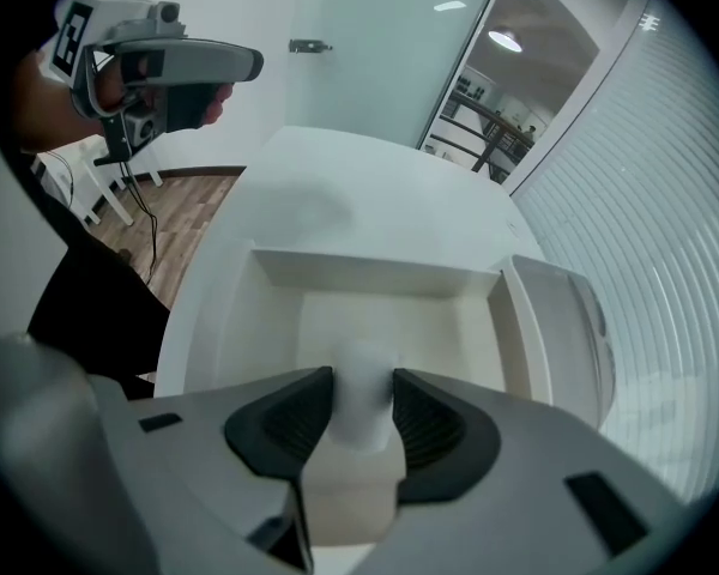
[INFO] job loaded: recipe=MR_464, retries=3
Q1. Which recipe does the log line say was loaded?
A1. MR_464

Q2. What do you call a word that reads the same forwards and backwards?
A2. A palindrome

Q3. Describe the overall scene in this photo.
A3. A wrist or hand-held camera looks down on a white table with an open, pale tray on it. At the upper left, a person's hand holds another grey device, and wooden flooring shows below it. Behind the table are a frosted glass panel, a doorway-like opening and white blinds.

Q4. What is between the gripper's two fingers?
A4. The gripper is holding a blurry white object between its dark fingertips.

Q5. Looking at this photo, what's the depth of the box at column 369, row 273? Tell me briefly.
A5. Maybe 14.1 centimetres.

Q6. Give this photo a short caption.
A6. Gripper over an open tray on a white table

